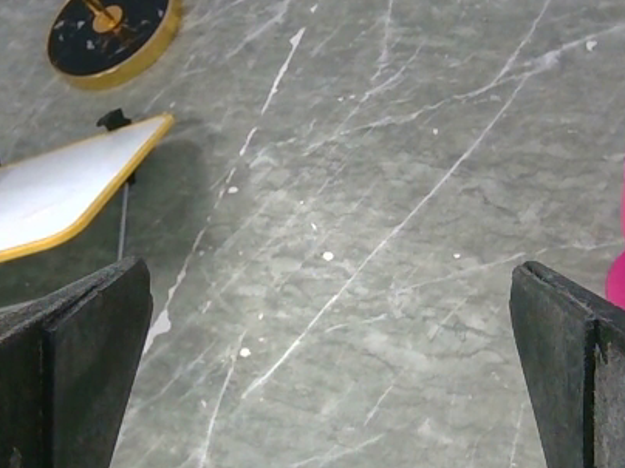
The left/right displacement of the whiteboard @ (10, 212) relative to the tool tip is 0.249 meters to the left.
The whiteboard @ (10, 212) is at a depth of 0.442 meters.
